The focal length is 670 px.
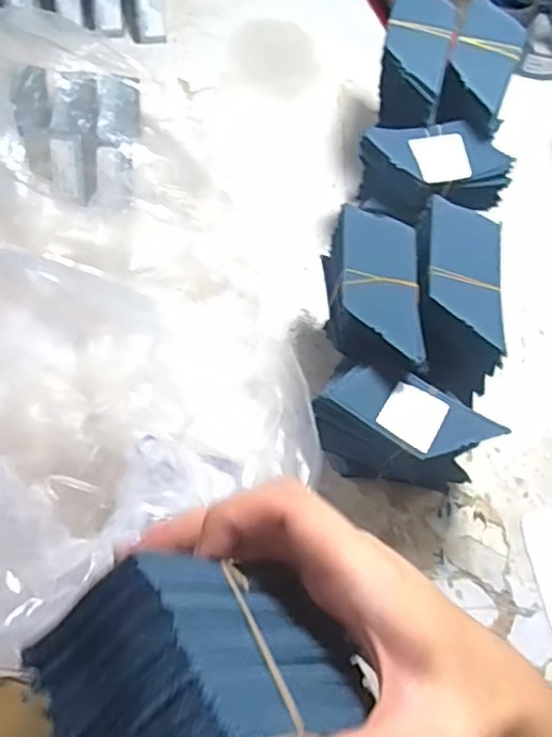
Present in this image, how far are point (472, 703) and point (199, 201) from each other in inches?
18.64

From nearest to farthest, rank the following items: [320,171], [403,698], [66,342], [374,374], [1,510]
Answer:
[403,698] → [374,374] → [1,510] → [66,342] → [320,171]

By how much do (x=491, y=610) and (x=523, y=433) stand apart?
0.14m

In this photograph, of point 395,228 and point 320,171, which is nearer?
point 395,228

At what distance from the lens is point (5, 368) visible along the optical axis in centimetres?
53.6

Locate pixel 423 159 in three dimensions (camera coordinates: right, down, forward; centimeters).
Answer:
(10.7, -15.1, 48.2)

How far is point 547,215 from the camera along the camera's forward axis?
2.003 ft

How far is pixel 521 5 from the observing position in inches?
23.79

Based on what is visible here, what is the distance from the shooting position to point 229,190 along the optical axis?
0.60 metres

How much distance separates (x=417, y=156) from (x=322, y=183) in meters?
0.15

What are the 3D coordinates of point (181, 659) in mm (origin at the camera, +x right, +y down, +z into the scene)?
(-27, 85, 195)

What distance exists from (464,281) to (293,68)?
14.07 inches

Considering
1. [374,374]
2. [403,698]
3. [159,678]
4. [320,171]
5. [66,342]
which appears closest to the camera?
[159,678]

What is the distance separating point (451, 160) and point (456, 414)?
189 millimetres

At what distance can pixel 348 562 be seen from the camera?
0.778ft

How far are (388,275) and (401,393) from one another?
0.08m

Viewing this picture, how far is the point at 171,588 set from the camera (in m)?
0.22

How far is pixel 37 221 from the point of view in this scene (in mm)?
557

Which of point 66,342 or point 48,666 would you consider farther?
point 66,342

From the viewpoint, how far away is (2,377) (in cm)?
53.3

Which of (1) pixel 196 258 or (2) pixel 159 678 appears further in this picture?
(1) pixel 196 258

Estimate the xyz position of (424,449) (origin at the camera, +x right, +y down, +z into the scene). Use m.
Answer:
(0.093, 0.051, 0.418)

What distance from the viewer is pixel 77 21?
25.92 inches
